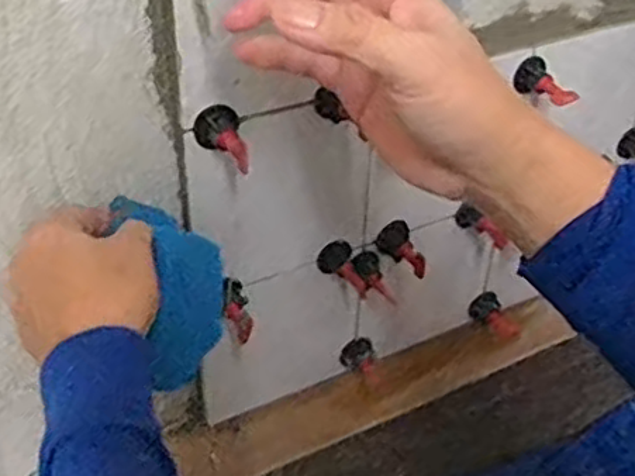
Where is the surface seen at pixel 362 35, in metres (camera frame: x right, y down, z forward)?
(0.018, -0.082, 0.334)

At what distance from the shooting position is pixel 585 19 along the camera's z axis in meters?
0.695

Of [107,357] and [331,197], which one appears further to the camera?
[331,197]

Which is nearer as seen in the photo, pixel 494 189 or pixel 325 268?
pixel 494 189

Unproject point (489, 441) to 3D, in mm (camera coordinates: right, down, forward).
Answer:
(220, 261, 1050)

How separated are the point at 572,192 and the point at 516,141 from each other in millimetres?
37

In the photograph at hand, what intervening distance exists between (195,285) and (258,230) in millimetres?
141

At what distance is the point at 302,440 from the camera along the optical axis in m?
0.806

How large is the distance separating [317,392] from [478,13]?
36.5cm

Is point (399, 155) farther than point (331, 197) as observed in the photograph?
No

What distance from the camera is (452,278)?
806 millimetres

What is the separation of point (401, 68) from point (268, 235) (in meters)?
0.314

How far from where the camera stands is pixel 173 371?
45.4cm

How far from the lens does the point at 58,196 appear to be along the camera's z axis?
21.20 inches

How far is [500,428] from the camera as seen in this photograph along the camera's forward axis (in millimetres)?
1049

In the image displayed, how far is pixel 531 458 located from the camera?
107.3 cm

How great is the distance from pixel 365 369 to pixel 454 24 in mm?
470

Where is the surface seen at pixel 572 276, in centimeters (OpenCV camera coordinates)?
(12.1, 1.8, 38.8)

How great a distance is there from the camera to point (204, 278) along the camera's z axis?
0.500 m

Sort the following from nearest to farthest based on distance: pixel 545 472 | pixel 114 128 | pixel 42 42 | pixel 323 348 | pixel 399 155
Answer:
pixel 399 155 < pixel 42 42 < pixel 114 128 < pixel 323 348 < pixel 545 472

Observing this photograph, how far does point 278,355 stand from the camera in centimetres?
71.1

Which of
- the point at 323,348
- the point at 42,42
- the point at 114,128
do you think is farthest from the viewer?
the point at 323,348

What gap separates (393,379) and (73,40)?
484 millimetres
